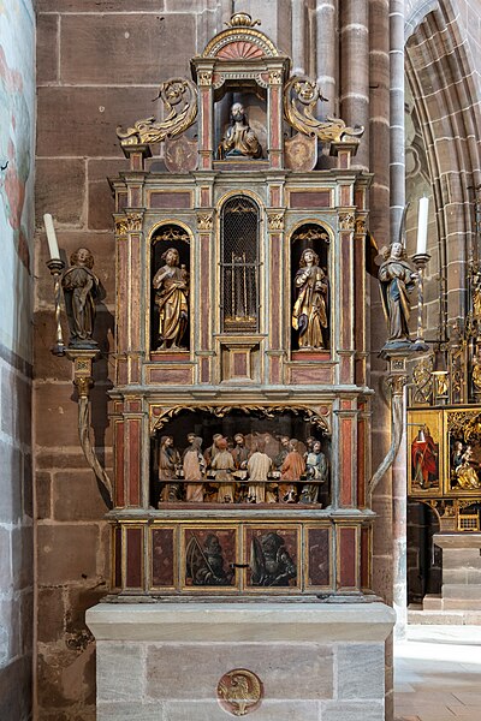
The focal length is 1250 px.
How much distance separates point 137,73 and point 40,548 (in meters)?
3.00

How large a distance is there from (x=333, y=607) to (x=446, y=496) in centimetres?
886

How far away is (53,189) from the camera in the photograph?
304 inches

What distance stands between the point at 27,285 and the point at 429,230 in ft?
37.4

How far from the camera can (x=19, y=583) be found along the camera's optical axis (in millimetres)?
7109

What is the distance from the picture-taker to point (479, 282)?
16391 millimetres

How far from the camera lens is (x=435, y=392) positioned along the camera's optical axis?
15.9 meters

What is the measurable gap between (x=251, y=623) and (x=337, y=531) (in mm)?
742

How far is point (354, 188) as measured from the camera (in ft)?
23.6

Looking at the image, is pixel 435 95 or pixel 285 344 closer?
pixel 285 344

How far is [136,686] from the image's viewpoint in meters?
6.53

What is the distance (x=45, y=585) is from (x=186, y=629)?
133 cm

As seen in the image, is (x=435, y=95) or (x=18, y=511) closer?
(x=18, y=511)

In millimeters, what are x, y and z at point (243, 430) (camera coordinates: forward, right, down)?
(7383, 18, 414)

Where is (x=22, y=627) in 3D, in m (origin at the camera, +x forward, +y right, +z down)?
(7.16, -1.25, 1.53)

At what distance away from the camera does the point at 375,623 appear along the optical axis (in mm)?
6508

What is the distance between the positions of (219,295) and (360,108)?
1797 millimetres

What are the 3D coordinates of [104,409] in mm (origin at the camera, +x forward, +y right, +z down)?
(7621, -830, 296)

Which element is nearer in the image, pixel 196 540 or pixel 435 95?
pixel 196 540

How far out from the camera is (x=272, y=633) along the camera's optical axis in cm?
655

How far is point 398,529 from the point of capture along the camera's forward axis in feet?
34.8
